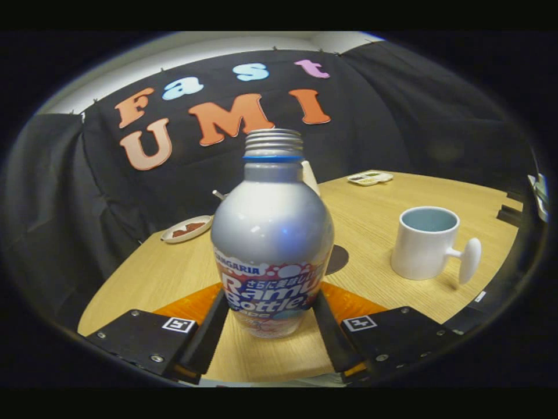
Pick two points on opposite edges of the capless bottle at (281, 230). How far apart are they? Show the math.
Real size ≈ 6.3 cm
Opposite edges: (212, 246), (332, 220)
Apparent size = √((332 − 212)² + (246 − 220)²) = 123 px
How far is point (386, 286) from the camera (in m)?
0.163
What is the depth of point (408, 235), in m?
0.143
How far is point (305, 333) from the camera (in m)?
0.148
